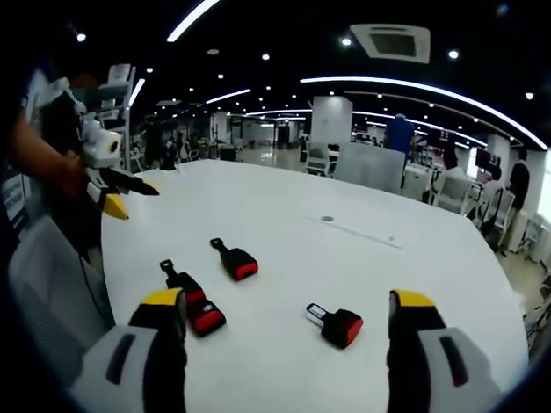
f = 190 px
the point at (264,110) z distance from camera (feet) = 19
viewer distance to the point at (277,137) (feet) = 19
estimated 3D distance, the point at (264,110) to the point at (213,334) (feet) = 22
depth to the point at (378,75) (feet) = 9
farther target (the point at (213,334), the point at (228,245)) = point at (228,245)
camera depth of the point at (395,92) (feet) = 11
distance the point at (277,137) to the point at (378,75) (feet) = 12
